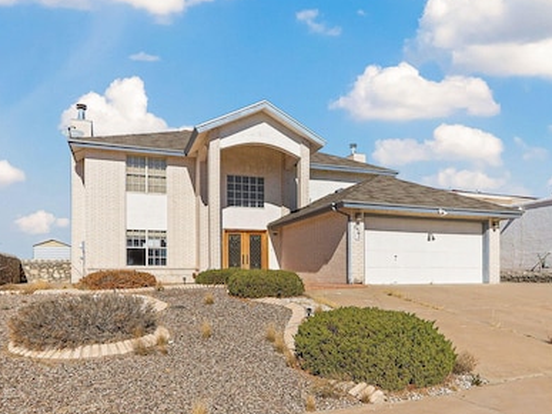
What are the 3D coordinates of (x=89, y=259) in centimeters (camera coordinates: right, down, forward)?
(-768, 216, 2061)

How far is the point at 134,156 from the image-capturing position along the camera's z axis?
21.5 metres

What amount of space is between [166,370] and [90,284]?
9554mm

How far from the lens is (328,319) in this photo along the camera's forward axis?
7.11 metres

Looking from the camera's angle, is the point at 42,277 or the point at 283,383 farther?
the point at 42,277

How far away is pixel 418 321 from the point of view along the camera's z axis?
6780 mm

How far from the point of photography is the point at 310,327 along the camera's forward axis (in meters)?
7.02

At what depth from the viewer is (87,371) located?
251 inches

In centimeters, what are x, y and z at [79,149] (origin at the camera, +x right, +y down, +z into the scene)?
(-815, -239, 2092)

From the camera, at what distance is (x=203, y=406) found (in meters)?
5.00

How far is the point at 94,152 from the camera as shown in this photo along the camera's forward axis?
816 inches

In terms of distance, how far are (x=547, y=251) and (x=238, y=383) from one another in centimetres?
2264

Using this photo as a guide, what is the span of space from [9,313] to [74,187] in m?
13.0

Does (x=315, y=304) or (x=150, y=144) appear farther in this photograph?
(x=150, y=144)

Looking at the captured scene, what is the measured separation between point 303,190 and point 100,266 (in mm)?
9075

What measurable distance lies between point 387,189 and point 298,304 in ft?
30.6

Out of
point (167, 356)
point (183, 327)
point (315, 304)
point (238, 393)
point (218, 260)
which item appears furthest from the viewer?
point (218, 260)

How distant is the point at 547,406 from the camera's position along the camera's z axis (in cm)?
517

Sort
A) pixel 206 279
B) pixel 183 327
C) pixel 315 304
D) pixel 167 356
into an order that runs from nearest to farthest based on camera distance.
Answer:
pixel 167 356, pixel 183 327, pixel 315 304, pixel 206 279

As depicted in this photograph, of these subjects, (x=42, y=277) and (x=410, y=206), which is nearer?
(x=410, y=206)

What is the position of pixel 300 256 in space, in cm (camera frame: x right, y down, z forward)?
(105, 210, 2067)

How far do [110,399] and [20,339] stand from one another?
9.83 ft

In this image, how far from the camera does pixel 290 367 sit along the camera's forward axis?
6.82 meters
